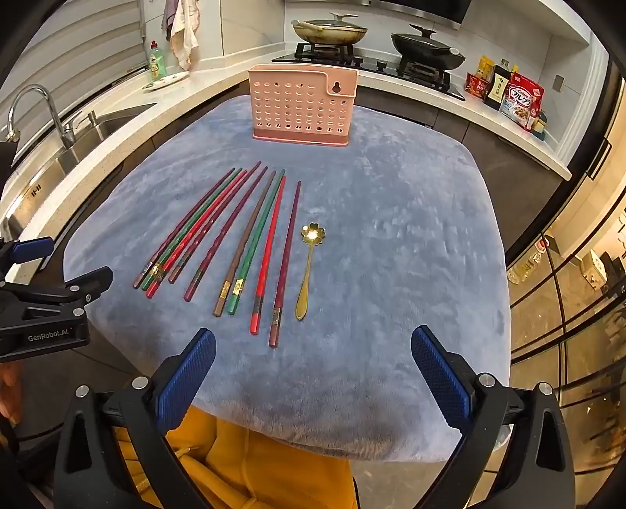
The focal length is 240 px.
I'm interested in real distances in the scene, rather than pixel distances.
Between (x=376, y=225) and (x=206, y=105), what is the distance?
2.039 ft

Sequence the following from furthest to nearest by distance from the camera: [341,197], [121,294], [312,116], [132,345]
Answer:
[312,116]
[341,197]
[121,294]
[132,345]

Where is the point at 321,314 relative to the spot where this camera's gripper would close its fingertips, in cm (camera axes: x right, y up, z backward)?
(0.6, -1.7, -11.6)

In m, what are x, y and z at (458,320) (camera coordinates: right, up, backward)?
(0.171, -0.068, -0.246)

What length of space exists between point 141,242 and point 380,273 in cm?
32.4

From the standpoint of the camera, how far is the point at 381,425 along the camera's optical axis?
184 millimetres

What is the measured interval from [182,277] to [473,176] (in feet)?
1.822

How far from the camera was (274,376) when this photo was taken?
20.8cm

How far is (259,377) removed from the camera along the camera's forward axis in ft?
0.675

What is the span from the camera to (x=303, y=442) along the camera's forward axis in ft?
0.576

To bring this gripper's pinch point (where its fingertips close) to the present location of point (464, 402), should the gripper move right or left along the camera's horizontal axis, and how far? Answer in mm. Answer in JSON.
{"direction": "right", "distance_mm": 49}

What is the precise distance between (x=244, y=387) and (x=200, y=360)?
0.430ft

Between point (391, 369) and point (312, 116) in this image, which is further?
point (312, 116)

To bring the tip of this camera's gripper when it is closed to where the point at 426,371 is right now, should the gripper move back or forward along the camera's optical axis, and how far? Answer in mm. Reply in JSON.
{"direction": "back", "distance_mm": 36}

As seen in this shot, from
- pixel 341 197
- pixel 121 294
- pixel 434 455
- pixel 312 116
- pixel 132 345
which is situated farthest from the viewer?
pixel 312 116

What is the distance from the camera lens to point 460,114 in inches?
23.27

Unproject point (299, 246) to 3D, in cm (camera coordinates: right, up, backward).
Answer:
(-1.8, 1.9, -28.9)

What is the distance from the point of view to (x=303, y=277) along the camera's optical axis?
10.51 inches

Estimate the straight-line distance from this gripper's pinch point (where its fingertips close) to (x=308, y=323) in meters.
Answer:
0.113

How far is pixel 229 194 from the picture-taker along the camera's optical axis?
33.2cm

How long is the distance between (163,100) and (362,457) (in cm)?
86.7

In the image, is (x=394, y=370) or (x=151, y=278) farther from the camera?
(x=151, y=278)

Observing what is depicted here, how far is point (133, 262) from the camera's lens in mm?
260

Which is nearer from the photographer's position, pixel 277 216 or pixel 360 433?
pixel 360 433

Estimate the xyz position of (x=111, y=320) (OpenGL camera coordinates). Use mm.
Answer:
(-251, -71, -215)

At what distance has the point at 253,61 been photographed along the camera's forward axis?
0.736 metres

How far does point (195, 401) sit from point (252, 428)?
0.061 metres
